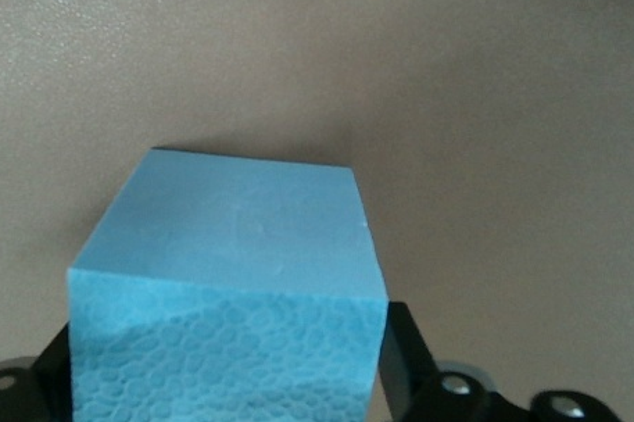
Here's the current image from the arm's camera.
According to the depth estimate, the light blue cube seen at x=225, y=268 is 10.1 cm from the camera.
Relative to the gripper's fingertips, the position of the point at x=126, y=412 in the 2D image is lower.
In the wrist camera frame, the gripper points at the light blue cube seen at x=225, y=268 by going up.
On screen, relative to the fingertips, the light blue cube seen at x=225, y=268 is higher.
